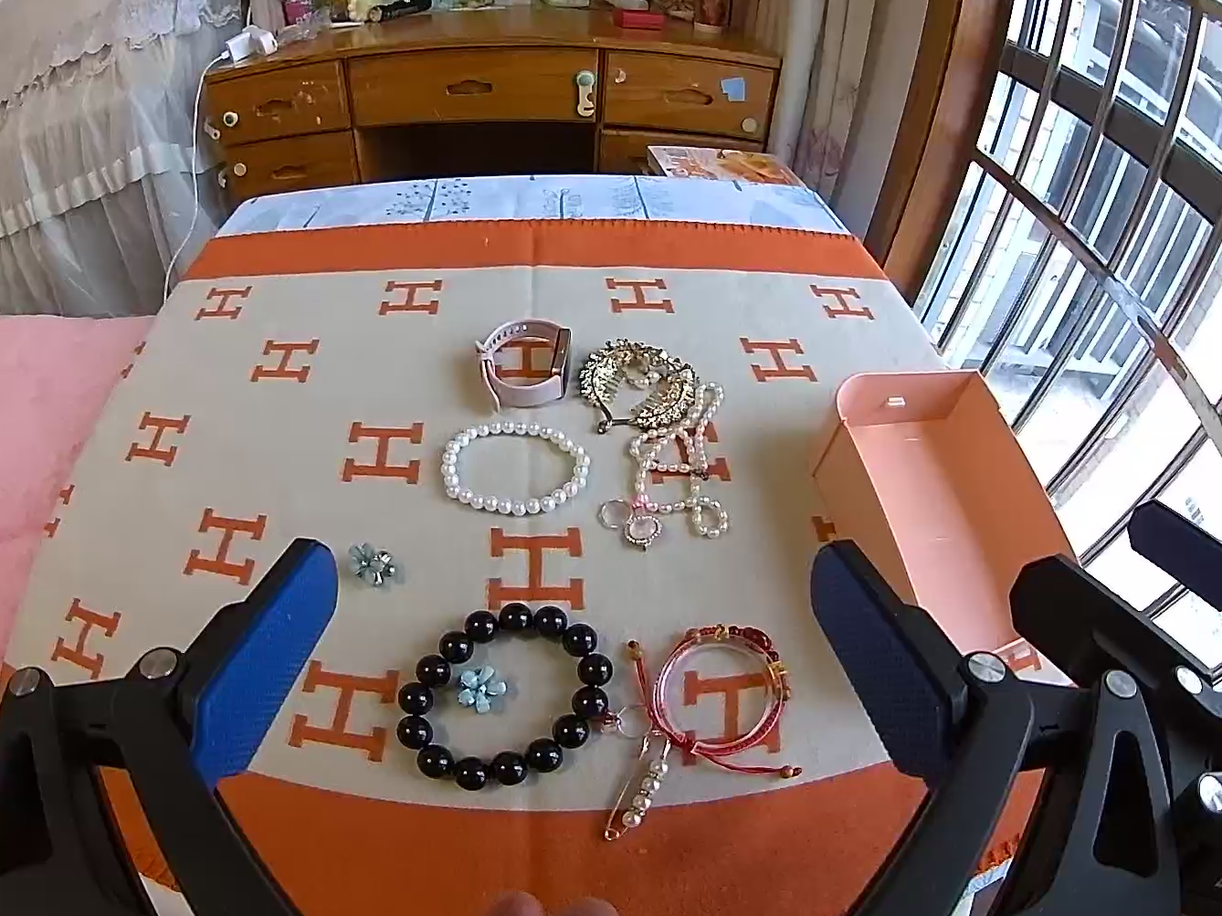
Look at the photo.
the gold brooch located at <625, 362> aperture needed ... 3 inches
measured distance the pink watch located at <523, 329> to the gold brooch located at <625, 362> ... 3 inches
